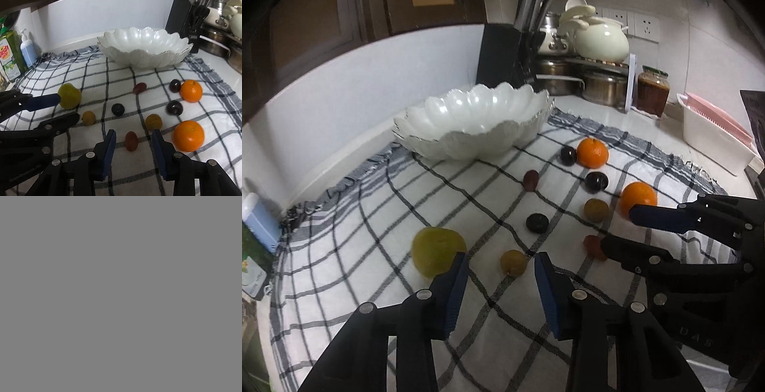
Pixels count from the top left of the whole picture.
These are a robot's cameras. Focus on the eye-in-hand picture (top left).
The knife block located at (182, 23) lies at roughly 32 cm from the camera.
The z-distance from the camera to the yellow-green pear located at (69, 95) is 19 cm.
The distance from the yellow-green pear located at (69, 95) to the checked cloth located at (120, 183) is 16 cm.
